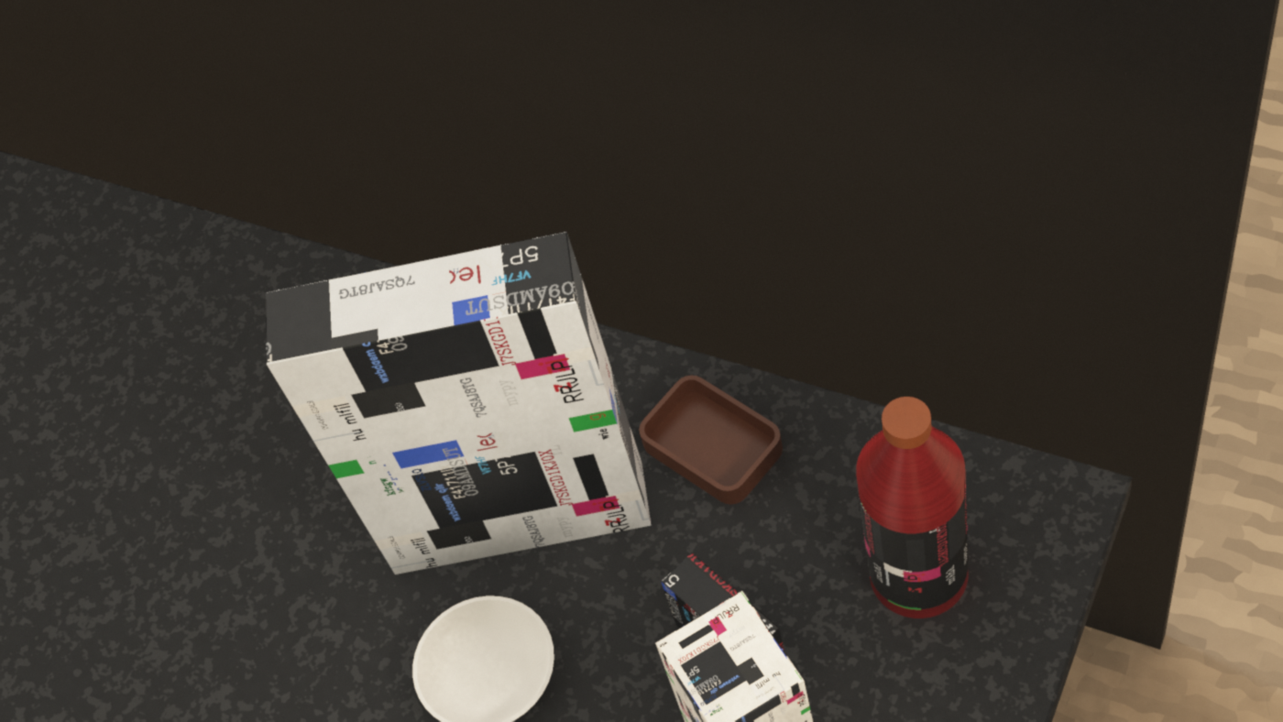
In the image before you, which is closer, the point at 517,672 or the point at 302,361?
the point at 302,361

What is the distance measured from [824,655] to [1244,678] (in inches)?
39.88

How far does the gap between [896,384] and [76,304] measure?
81.0cm

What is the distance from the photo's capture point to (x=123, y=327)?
1587 mm

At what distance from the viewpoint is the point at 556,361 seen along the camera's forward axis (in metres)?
1.211

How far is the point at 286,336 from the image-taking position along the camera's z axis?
118.0 cm

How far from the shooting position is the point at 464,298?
46.22 inches

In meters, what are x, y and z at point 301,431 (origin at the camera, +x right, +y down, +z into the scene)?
(-0.269, 0.056, 1.504)

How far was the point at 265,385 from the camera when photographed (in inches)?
60.36

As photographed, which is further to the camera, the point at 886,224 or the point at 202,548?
the point at 886,224

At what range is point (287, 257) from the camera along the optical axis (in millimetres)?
1599

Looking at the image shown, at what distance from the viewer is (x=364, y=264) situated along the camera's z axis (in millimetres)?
1583

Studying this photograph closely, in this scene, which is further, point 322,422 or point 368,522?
point 368,522

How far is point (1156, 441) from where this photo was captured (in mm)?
1819

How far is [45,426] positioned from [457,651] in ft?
1.385

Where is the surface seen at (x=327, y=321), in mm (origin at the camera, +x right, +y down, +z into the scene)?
(-195, -25, 1181)

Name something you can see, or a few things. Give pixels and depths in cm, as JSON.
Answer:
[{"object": "bowl", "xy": [483, 661], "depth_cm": 136.8}, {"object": "box", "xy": [462, 402], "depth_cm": 123.6}]

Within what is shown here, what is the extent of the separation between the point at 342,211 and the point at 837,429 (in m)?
0.875
